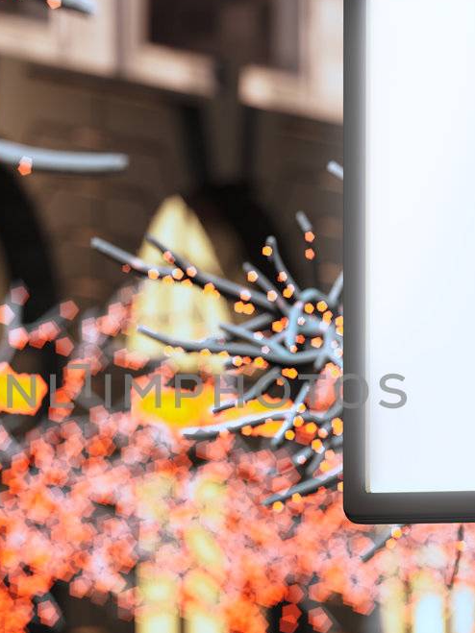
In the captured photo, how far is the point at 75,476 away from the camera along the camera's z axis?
41.0m

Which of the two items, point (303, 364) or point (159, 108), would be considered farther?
point (159, 108)

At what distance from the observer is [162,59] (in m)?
43.1

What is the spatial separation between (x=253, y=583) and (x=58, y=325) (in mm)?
4954

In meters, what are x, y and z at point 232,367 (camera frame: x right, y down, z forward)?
(-0.04, 0.35, 22.80)

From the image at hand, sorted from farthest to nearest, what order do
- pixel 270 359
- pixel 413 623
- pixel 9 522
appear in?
1. pixel 413 623
2. pixel 9 522
3. pixel 270 359

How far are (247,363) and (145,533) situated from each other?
19576mm

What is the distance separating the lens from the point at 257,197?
147ft

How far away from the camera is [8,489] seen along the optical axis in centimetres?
4008

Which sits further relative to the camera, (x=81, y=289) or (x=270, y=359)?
(x=81, y=289)

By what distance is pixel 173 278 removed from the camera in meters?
22.2

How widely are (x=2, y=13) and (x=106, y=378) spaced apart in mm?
4729

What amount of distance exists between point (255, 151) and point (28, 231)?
4.20 m

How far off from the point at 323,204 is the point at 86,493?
6898 millimetres

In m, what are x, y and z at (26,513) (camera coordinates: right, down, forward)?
(-2.56, 2.39, 40.45)

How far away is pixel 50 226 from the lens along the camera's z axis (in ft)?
136

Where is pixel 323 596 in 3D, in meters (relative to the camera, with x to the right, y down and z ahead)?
(1.17, 3.82, 45.39)

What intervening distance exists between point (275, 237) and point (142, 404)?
153 inches

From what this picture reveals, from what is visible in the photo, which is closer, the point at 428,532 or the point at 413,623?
the point at 428,532

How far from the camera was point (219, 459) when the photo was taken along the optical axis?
141 ft

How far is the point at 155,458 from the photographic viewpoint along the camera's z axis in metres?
42.0

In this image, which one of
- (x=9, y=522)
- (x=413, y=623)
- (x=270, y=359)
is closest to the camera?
(x=270, y=359)

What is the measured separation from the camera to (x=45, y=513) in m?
40.5
